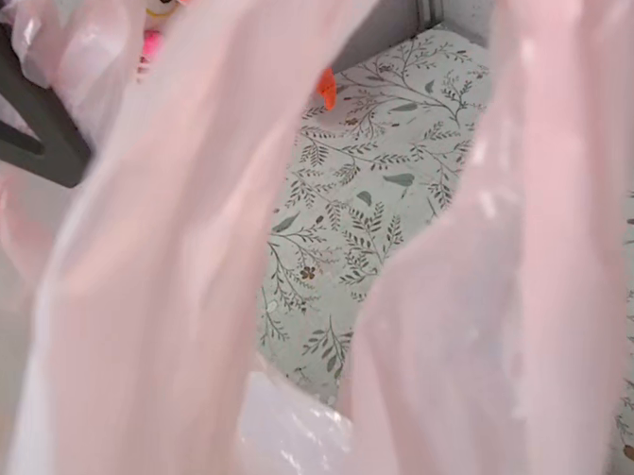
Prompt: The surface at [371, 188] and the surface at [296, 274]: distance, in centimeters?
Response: about 12 centimeters

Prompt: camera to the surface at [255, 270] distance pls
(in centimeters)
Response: about 8 centimeters

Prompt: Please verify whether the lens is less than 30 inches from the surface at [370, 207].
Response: yes

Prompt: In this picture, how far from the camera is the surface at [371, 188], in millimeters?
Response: about 611 millimeters

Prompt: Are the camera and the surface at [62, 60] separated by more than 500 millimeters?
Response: no

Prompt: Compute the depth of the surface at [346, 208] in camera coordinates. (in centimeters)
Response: about 60 centimeters

